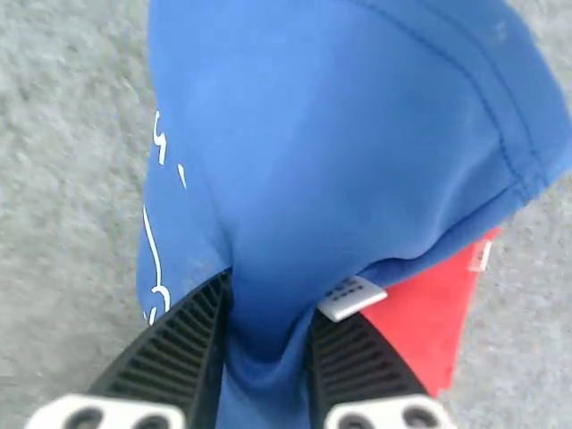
The front-to-back separation from the spot at 29,99 back to the spot at 517,289 is nine centimetres.
The segment joining the spot at 517,289 and the spot at 17,64 has a length of thirty-eight centimetres.
The spot at 51,111 and the spot at 180,391 sit about twenty-one centimetres from each other.
